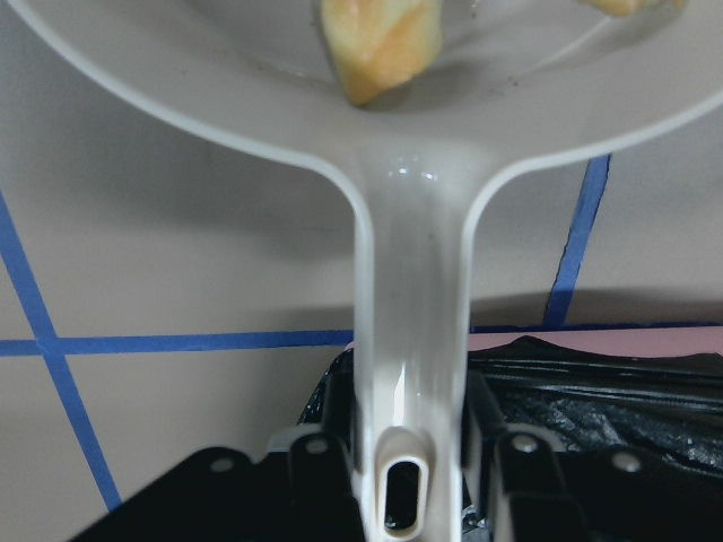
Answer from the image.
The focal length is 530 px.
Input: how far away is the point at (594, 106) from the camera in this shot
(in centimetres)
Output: 14.4 centimetres
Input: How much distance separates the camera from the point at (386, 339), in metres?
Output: 0.149 metres
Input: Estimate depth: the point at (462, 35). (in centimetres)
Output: 17.1 centimetres
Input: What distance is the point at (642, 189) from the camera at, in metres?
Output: 0.224 metres
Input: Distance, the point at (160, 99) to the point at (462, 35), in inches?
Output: 3.9 inches
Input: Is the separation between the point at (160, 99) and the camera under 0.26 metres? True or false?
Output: true
